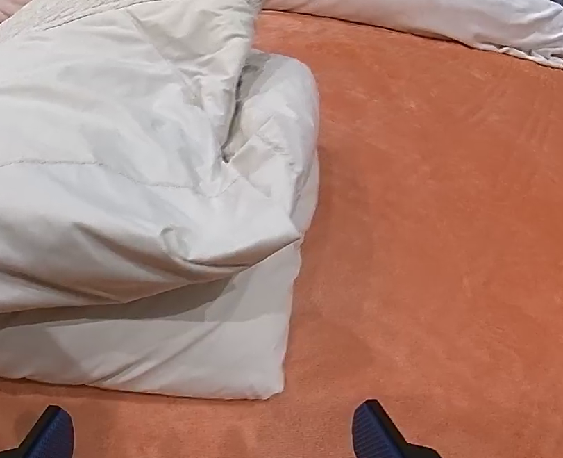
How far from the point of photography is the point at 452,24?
84.7 centimetres

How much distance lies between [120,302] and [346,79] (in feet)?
1.546

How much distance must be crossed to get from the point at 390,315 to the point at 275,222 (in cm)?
13.4

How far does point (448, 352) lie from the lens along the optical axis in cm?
23.8

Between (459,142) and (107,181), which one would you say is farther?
(459,142)

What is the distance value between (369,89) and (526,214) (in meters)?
0.261

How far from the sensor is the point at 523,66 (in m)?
0.865

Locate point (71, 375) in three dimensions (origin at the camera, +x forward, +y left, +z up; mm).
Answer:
(175, 97, -67)

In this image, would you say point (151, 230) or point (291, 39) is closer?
point (151, 230)

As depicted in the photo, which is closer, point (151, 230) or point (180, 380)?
point (151, 230)

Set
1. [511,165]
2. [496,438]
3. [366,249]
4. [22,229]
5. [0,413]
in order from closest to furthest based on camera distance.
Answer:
[22,229]
[0,413]
[496,438]
[366,249]
[511,165]

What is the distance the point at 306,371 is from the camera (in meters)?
0.219

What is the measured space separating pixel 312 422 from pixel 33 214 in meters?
0.158

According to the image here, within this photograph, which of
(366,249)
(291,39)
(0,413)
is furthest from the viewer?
(291,39)

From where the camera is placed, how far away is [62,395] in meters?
0.188

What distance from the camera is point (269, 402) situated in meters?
0.202

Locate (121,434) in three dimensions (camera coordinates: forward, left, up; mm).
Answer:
(178, 75, -98)

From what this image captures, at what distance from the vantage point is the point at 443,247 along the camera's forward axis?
1.014ft

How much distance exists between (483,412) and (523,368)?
0.162ft

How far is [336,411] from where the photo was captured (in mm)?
203

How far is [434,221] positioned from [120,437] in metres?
0.275

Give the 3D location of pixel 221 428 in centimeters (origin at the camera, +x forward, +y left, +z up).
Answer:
(18.8, 2.7, -9.5)

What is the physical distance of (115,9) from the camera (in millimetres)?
230
